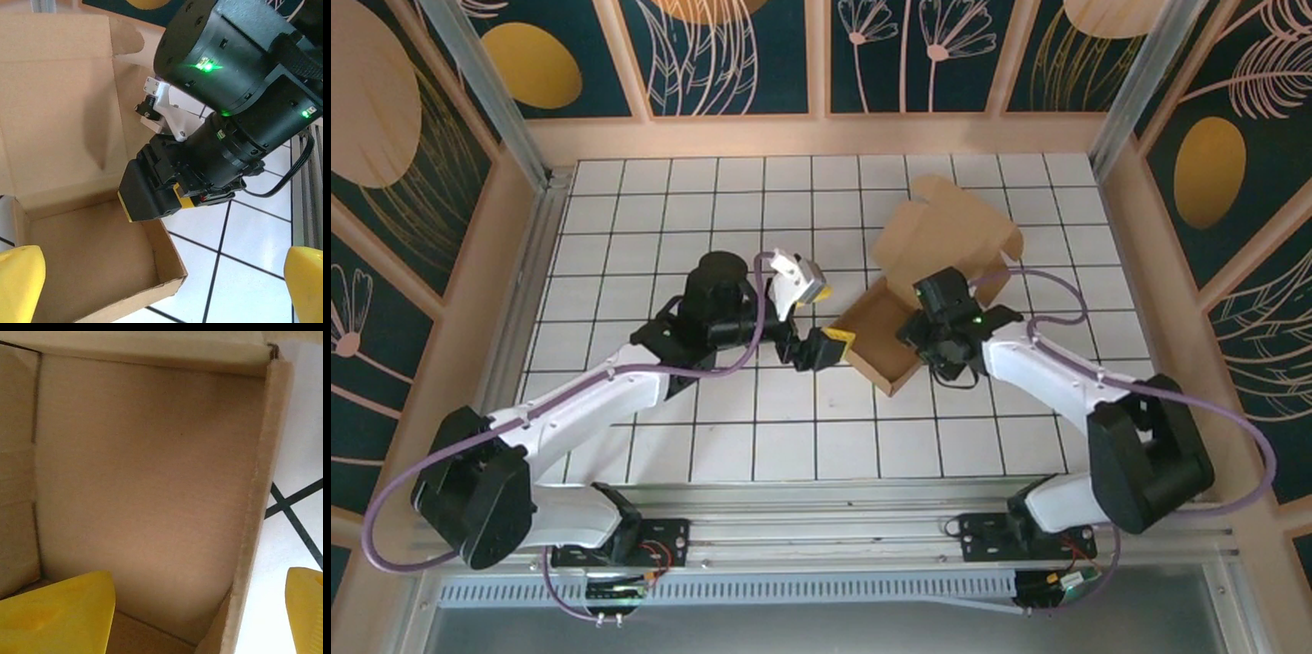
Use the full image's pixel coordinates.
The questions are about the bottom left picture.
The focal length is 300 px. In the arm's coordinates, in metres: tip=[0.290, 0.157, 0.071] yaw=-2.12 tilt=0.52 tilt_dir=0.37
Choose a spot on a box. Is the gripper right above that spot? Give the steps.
Box: pixel (147, 480)
Going straight down, the gripper lands at: (247, 528)
Offset right in the picture ≈ -0.054 m
Offset up in the picture ≈ 0.021 m
Picture right, in the arm's axes = (cos(yaw), sin(yaw)) = (cos(-2.12), sin(-2.12)) = (-0.522, -0.853)
Picture up, in the arm's axes = (-sin(yaw), cos(yaw)) = (0.853, -0.522)
Move = offset right × picture right + offset up × picture up = -0.054 × (-0.522, -0.853) + 0.021 × (0.853, -0.522) = (0.046, 0.035) m
Goal = tip + move = (0.290, 0.157) + (0.046, 0.035) = (0.336, 0.192) m
Length of the move = √(0.046² + 0.035²) = 0.058 m
Lined up (within 0.02 m)? 0.058 ≥ 0.02, so no
